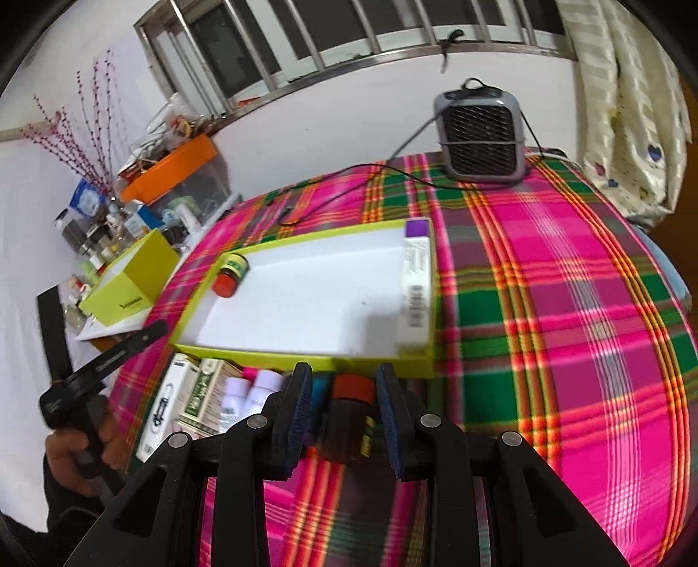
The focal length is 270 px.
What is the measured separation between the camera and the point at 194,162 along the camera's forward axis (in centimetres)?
52.6

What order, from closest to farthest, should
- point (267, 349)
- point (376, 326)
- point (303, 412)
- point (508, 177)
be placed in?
1. point (303, 412)
2. point (376, 326)
3. point (267, 349)
4. point (508, 177)

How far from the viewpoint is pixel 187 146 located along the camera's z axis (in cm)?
49.0

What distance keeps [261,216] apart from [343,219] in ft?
0.686

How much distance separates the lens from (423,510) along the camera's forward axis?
0.394 feet

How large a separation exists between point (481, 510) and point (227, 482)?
0.145 metres

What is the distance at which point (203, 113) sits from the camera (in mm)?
608

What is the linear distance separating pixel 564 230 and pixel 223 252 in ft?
1.683

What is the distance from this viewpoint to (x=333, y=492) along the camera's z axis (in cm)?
14.5

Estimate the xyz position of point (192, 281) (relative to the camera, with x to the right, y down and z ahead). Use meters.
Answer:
(-0.269, -0.033, 0.414)

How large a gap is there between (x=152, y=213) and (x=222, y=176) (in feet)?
0.777

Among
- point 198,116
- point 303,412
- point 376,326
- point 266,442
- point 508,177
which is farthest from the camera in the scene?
point 198,116

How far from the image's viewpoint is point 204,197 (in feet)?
2.022

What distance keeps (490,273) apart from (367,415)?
0.533 ft

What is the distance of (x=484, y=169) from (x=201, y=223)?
641 mm

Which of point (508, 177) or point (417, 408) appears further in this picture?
point (508, 177)

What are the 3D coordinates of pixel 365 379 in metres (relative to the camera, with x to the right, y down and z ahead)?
(0.012, 0.052, 0.171)

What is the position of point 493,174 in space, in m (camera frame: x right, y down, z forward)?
(0.195, -0.167, 0.292)

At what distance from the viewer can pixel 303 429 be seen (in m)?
0.088

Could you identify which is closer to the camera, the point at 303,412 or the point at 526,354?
the point at 303,412

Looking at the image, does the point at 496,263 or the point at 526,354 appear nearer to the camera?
the point at 526,354

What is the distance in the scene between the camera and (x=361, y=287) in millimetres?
256

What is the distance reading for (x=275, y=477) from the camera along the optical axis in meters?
0.065
